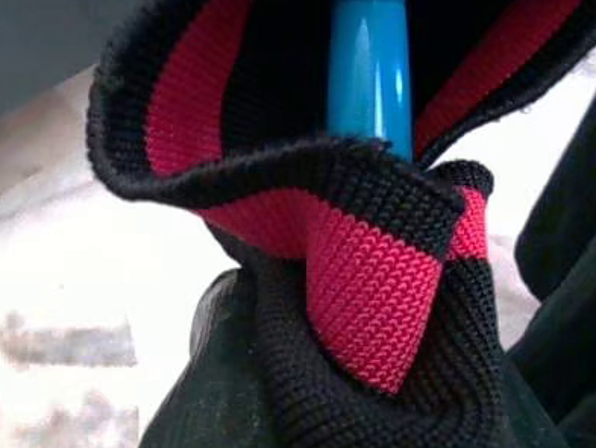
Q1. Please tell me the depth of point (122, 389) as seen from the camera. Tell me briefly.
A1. Maybe 79.6 cm.

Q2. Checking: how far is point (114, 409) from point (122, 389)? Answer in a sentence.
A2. I'd say 2.7 cm.

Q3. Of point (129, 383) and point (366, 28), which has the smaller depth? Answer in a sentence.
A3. The closer one is point (366, 28).

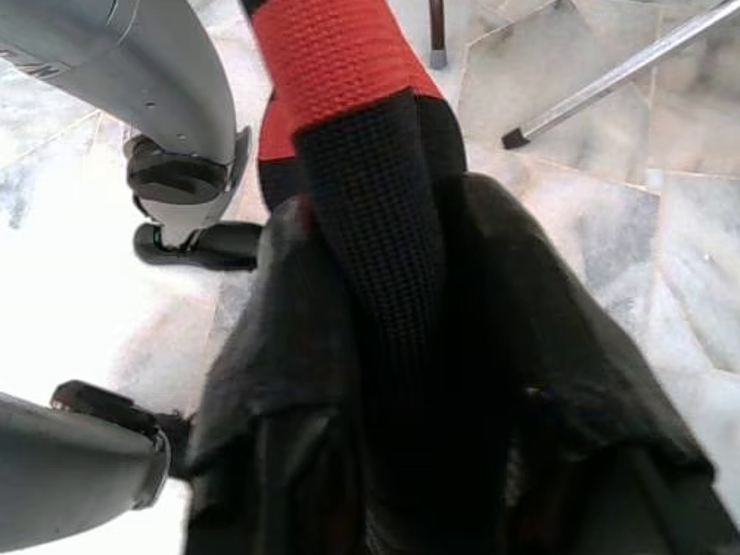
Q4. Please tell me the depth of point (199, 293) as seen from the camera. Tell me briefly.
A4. Maybe 81.1 cm.

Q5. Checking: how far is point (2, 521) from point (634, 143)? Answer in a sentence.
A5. I'd say 92.6 cm.

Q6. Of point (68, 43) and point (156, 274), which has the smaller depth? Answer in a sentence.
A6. The closer one is point (68, 43).

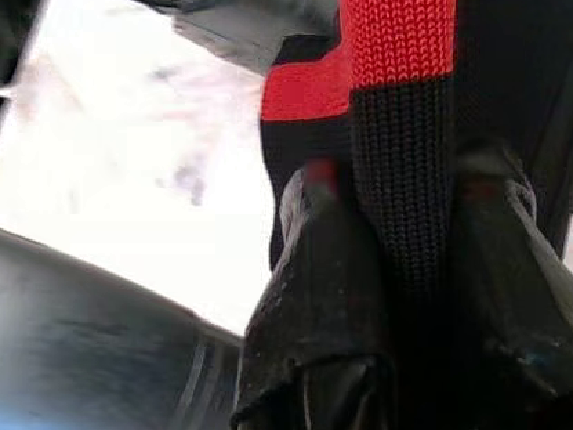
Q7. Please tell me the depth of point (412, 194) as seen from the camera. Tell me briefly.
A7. Maybe 6.5 cm.

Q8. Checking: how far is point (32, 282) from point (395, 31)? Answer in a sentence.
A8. I'd say 18.1 cm.

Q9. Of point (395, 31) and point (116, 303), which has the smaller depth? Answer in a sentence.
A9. The closer one is point (395, 31).

